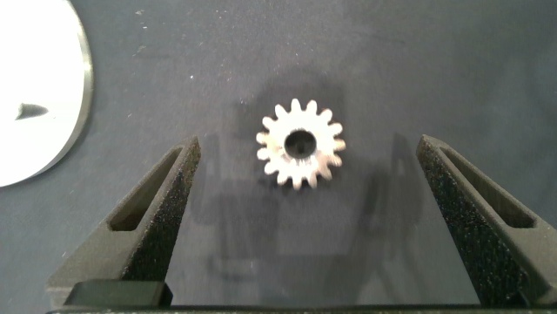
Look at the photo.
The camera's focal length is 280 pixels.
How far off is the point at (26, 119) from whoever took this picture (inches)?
6.1 in, roughly.
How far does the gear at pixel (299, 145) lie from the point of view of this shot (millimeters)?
The gear at pixel (299, 145) sits about 158 mm away.
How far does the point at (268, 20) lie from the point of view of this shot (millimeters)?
It's roughly 149 mm from the lens.
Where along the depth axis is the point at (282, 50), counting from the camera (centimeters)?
Roughly 15.1 cm.
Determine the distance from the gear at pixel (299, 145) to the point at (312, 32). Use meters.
About 0.060 m apart.
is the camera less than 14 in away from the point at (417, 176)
Yep
